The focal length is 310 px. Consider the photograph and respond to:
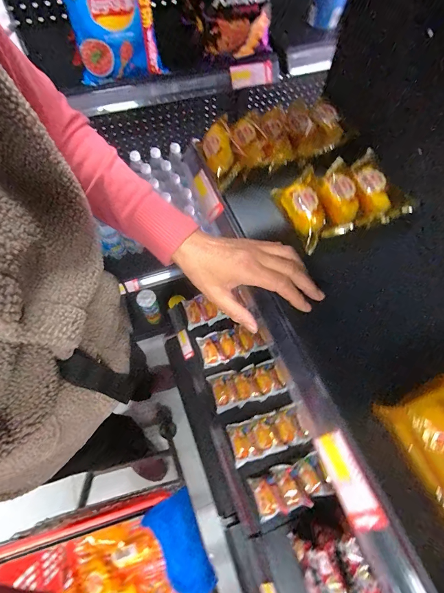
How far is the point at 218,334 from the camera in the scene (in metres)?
0.94

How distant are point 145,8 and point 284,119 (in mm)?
294

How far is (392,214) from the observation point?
43.0 cm

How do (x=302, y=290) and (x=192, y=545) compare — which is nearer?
(x=302, y=290)

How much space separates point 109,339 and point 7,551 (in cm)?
37.3

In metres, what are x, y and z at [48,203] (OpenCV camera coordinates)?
(-0.138, -0.074, 0.247)

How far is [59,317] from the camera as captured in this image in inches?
9.57

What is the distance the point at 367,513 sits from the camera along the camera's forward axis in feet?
1.04

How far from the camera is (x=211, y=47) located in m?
0.60

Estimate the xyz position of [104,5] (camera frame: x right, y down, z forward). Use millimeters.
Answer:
(-188, -464, 496)

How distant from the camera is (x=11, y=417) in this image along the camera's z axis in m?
0.25

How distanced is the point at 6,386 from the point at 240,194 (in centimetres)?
37.5

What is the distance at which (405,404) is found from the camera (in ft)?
0.94

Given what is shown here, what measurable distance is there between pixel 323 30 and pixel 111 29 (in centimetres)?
46.7

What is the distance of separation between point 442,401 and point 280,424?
1.992 ft

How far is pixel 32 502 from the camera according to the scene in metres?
0.78

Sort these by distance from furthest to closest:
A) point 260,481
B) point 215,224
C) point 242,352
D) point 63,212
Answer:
point 242,352
point 260,481
point 215,224
point 63,212

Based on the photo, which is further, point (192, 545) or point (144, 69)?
point (144, 69)

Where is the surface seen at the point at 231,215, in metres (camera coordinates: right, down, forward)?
(0.014, -0.122, 0.469)

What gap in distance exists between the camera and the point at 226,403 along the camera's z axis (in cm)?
85.0

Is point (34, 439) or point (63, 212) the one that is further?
point (34, 439)

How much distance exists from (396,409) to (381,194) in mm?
291

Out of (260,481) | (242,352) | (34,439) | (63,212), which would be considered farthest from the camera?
(242,352)
